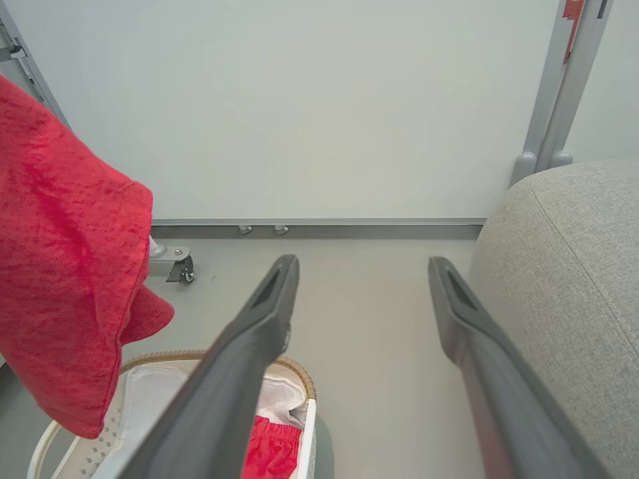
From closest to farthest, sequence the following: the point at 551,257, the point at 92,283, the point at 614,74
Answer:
1. the point at 92,283
2. the point at 551,257
3. the point at 614,74

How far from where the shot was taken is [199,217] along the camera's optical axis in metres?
0.849

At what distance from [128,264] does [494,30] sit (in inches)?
23.79

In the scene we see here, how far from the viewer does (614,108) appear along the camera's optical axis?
52.3cm

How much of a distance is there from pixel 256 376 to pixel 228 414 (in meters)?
0.014

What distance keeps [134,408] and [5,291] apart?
325 millimetres

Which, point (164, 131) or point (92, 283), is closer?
point (92, 283)

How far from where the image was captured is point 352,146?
0.661 meters

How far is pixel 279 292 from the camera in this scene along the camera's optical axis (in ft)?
0.306

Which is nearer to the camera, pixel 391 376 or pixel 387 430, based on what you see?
pixel 387 430

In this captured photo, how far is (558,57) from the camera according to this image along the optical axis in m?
0.499

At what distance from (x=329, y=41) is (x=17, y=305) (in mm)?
546

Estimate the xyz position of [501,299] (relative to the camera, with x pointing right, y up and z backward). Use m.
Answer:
(0.197, -0.066, -0.336)

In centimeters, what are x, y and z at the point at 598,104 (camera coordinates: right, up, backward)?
(49.8, 24.3, -52.5)

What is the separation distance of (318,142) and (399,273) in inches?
13.14

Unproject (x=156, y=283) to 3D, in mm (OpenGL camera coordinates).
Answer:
(-383, -105, -808)

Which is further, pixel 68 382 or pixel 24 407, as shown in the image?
pixel 24 407

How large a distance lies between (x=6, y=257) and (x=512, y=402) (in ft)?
0.884

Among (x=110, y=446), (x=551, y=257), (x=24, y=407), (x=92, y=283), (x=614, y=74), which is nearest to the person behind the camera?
(x=92, y=283)

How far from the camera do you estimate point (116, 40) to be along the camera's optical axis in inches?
23.95

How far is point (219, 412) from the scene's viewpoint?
6.4cm

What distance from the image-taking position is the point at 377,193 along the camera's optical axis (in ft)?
2.360

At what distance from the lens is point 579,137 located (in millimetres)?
566
